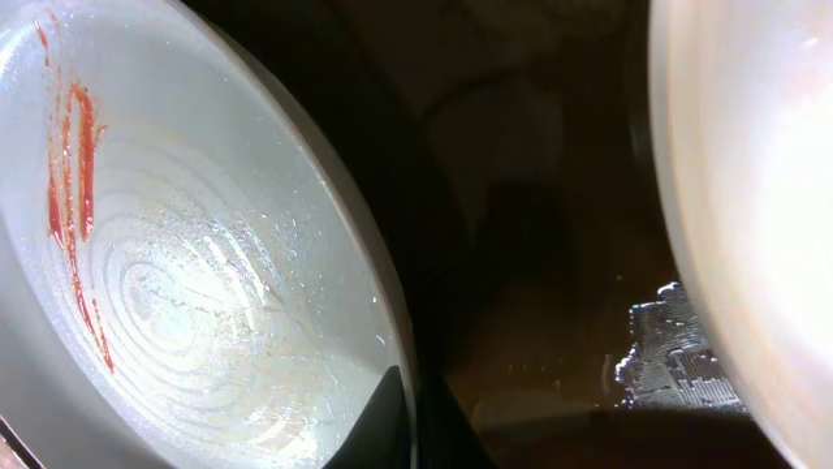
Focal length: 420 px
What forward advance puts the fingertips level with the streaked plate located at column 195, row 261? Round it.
0.03 m

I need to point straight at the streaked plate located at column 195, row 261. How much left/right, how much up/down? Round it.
Left by 0.06 m and up by 0.02 m

